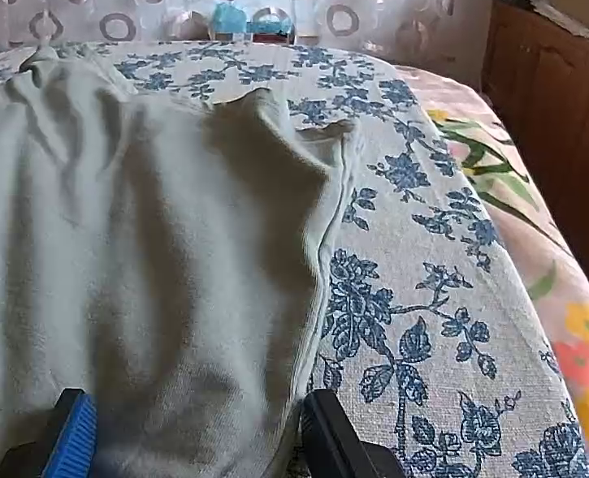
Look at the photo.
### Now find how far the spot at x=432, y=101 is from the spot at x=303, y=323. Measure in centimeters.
Around 125.5 centimetres

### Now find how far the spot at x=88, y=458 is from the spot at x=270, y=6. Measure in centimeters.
Around 216.5 centimetres

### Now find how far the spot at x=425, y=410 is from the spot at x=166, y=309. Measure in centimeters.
Around 7.8 centimetres

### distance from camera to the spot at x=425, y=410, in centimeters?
Around 13.5 centimetres

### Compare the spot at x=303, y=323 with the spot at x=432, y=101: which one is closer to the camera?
The spot at x=303, y=323

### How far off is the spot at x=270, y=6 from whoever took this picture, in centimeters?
Around 201.6 centimetres

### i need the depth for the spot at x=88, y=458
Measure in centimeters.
Around 10.0 centimetres

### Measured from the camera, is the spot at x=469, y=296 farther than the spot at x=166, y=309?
Yep

